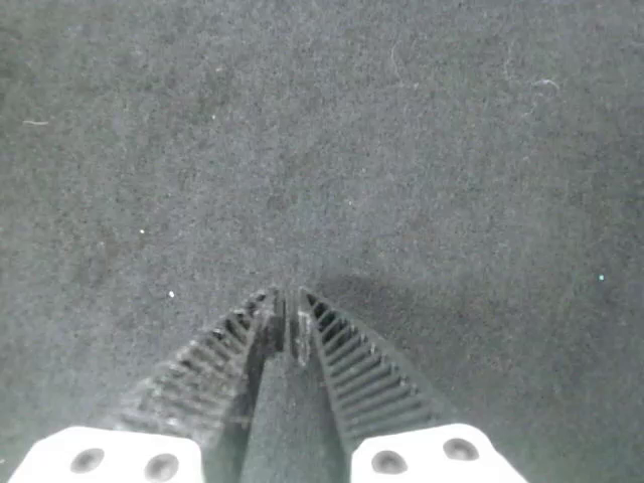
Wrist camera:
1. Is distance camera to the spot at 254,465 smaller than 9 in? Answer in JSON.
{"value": true}
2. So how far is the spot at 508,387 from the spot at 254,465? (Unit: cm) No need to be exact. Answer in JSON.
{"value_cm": 8}
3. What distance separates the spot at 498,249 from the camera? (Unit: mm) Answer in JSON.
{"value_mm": 136}
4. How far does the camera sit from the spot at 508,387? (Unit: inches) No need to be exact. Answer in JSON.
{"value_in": 5}
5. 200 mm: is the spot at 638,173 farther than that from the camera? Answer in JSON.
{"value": false}
